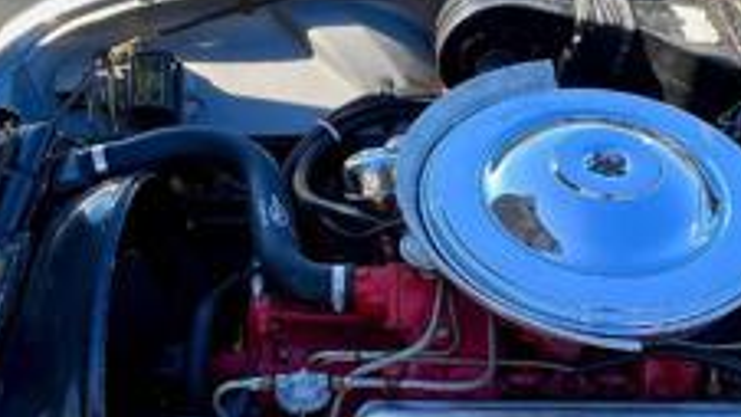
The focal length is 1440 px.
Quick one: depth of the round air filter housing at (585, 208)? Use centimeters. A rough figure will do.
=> Around 119 centimeters.
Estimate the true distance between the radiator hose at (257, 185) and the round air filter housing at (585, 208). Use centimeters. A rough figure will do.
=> Around 32 centimeters.
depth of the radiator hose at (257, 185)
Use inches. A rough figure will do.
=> Around 53 inches.
